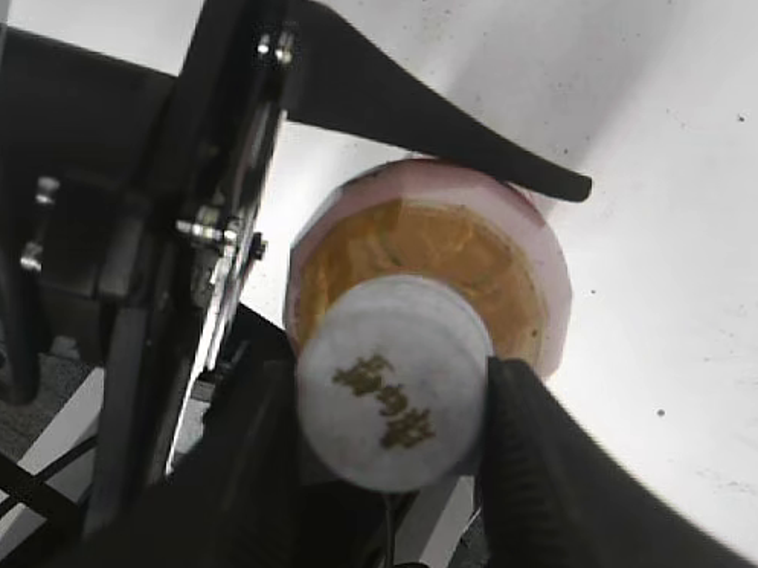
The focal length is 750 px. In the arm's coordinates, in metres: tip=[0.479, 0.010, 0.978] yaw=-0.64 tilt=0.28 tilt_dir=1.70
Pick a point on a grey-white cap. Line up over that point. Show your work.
Grey-white cap: pixel (392, 365)
Where the gripper would land: (394, 418)
Error right in the picture ≈ 0.001 m
Error up in the picture ≈ 0.013 m
Picture right, in the arm's axes = (cos(yaw), sin(yaw)) = (cos(-0.64), sin(-0.64)) = (0.802, -0.597)
Picture up, in the arm's axes = (-sin(yaw), cos(yaw)) = (0.597, 0.802)
Move = error right · picture right + error up · picture up = 0.001 · (0.802, -0.597) + 0.013 · (0.597, 0.802) = (0.009, 0.010) m
New position = tip + move = (0.479, 0.010) + (0.009, 0.010) = (0.488, 0.020) m
Distance to move = √(0.009² + 0.010²) = 0.013 m
Lined up already (within 0.02 m)? 0.013 < 0.02, so yes
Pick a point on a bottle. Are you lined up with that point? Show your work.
Bottle: pixel (392, 263)
Where the gripper would land: (394, 418)
Error right in the picture ≈ -0.005 m
Error up in the picture ≈ 0.020 m
Picture right, in the arm's axes = (cos(yaw), sin(yaw)) = (cos(-0.64), sin(-0.64)) = (0.802, -0.597)
Picture up, in the arm's axes = (-sin(yaw), cos(yaw)) = (0.597, 0.802)
Move = error right · picture right + error up · picture up = -0.005 · (0.802, -0.597) + 0.020 · (0.597, 0.802) = (0.008, 0.019) m
New position = tip + move = (0.479, 0.010) + (0.008, 0.019) = (0.487, 0.029) m
Distance to move = √(0.008² + 0.019²) = 0.021 m
Lined up (within 0.02 m)? 0.021 ≥ 0.02, so no
